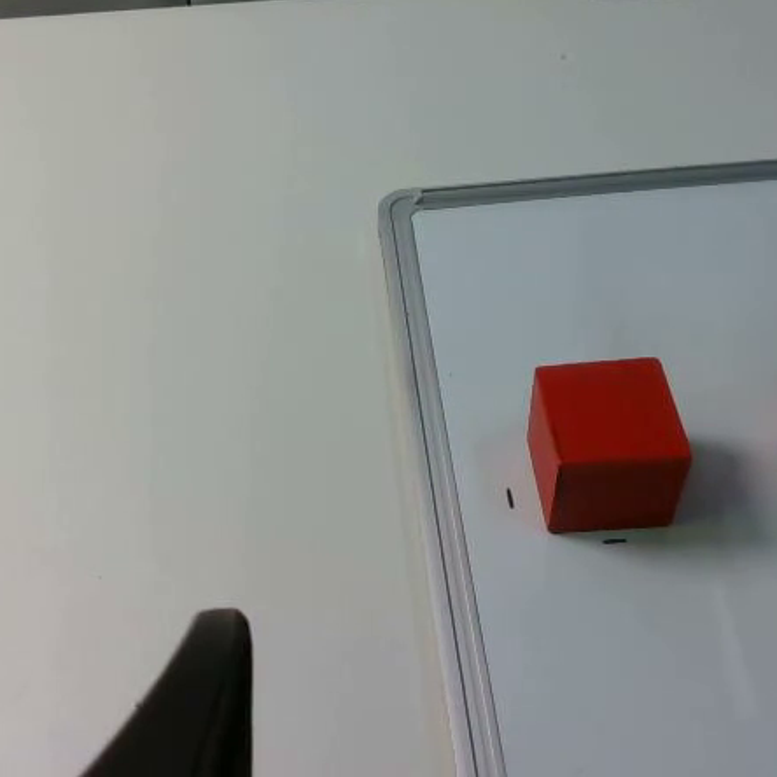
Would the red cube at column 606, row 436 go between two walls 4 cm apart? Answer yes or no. no
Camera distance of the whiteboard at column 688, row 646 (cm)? 40.9
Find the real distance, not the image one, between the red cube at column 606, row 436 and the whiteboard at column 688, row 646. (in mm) 85
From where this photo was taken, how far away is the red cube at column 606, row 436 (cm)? 41.1
